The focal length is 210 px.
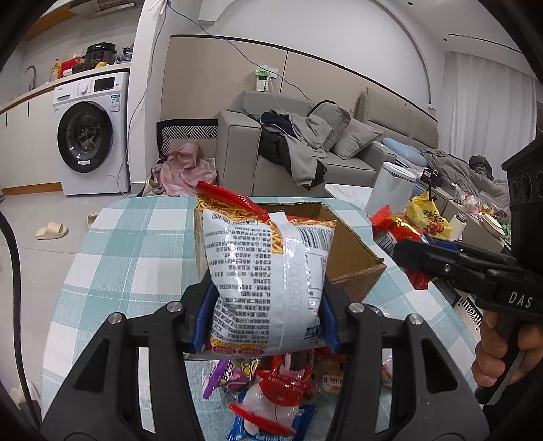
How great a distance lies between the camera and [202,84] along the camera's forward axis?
72.84 inches

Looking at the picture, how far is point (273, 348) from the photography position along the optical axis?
82 millimetres

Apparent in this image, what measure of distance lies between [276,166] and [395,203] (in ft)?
3.349

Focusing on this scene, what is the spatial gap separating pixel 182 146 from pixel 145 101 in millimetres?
799

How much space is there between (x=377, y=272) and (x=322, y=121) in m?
1.846

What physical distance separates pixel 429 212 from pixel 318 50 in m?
2.233

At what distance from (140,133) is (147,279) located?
1573 mm

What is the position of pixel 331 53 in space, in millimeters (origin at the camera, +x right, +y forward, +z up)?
(809, 1946, 1974)

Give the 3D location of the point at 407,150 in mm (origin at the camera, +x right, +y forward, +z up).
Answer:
(1904, 2261, 840)

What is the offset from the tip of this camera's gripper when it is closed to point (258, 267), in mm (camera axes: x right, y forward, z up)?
(-3, -44, 11)

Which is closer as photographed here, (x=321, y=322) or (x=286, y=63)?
(x=321, y=322)

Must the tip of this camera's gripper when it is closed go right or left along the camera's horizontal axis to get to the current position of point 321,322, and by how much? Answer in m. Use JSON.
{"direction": "right", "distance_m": 0.026}

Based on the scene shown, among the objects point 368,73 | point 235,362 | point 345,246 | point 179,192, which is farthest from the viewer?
point 368,73

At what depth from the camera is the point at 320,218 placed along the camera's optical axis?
41.4cm

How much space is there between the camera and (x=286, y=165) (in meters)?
1.517

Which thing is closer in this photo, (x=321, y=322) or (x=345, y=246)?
(x=321, y=322)

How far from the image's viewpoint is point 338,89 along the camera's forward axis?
7.267ft

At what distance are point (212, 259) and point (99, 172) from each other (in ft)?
6.487

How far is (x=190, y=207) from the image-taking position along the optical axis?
0.557 meters

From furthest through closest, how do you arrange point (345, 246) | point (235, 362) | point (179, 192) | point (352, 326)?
point (179, 192), point (345, 246), point (235, 362), point (352, 326)

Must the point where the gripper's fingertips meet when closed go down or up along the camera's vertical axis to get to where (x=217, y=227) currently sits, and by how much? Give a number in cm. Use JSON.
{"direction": "up", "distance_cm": 2.8}

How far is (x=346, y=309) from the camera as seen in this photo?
0.252 ft

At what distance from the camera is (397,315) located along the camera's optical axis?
339mm

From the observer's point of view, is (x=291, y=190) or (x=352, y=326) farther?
(x=291, y=190)

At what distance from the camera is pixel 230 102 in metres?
2.039

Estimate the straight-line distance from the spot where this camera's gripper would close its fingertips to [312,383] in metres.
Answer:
0.203

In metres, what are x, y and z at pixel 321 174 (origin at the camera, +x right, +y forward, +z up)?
(0.448, 1.626, 0.311)
